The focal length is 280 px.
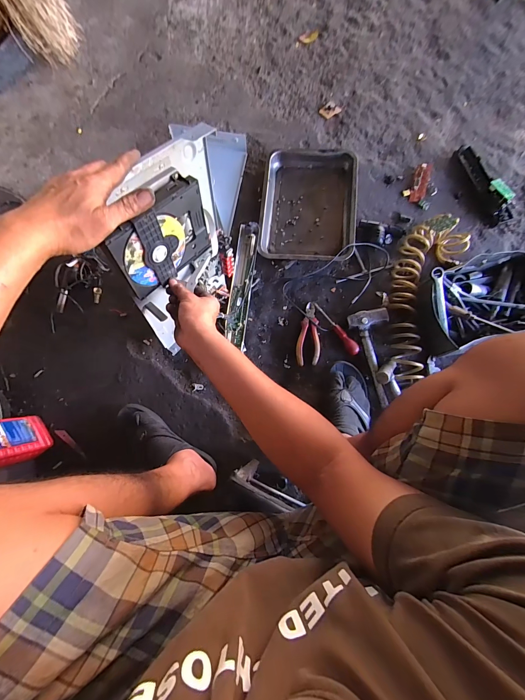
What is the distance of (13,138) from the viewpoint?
877 millimetres

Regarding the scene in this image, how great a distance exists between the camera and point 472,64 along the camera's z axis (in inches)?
35.22

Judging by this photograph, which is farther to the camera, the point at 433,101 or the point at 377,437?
the point at 433,101

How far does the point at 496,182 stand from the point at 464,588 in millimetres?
1029

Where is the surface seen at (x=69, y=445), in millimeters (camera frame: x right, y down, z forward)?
(-503, 248, 733)

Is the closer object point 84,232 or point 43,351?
point 84,232

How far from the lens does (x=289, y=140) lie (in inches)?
34.65

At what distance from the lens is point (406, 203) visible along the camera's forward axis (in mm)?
837

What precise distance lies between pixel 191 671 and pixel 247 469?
0.45m

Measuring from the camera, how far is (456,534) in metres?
0.22

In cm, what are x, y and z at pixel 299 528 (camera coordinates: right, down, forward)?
(5.3, 25.6, 40.6)

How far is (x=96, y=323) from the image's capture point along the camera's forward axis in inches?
30.00

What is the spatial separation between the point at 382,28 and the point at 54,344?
1.45 metres

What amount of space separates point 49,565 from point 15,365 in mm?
743

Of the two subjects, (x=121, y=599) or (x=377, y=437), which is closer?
(x=121, y=599)

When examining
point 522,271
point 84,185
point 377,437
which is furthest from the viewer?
point 522,271

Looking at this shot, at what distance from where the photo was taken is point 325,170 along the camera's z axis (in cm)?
83.6

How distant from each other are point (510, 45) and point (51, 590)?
5.444 ft

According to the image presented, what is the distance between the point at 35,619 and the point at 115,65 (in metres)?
1.40

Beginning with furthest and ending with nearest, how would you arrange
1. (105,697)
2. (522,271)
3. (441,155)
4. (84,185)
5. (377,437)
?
1. (441,155)
2. (522,271)
3. (377,437)
4. (84,185)
5. (105,697)

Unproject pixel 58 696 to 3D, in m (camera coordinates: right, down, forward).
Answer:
(-0.156, 0.265, 0.216)

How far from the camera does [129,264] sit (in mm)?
428

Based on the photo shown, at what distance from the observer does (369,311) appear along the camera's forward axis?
29.15 inches
